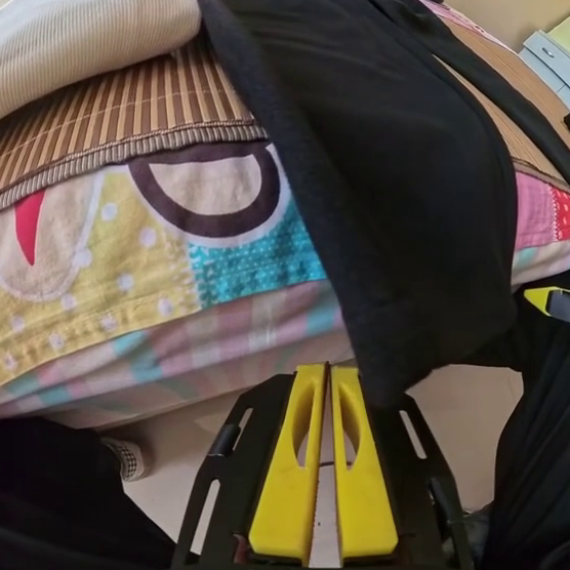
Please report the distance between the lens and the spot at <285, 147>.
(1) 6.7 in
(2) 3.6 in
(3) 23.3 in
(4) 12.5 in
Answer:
2
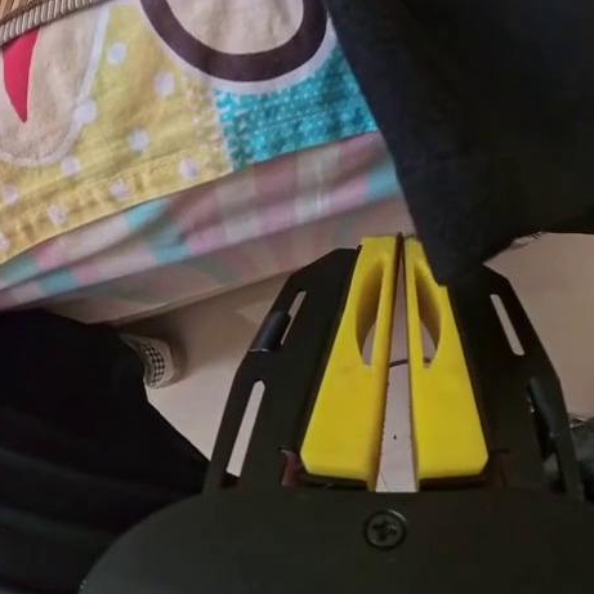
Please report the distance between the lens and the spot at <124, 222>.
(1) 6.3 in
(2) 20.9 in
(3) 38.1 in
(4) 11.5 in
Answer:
1
